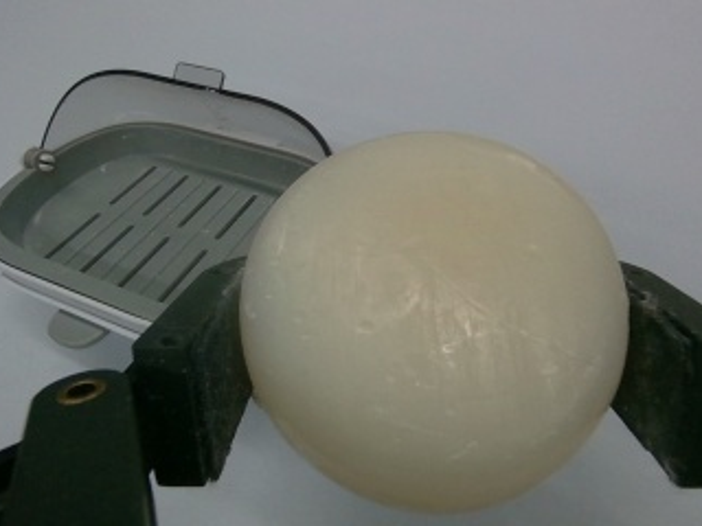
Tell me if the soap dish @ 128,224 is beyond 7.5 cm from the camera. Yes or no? yes
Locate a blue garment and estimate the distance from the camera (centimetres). not in the image
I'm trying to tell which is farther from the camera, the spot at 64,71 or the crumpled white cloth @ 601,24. not visible
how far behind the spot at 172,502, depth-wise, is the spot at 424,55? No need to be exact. 9 cm
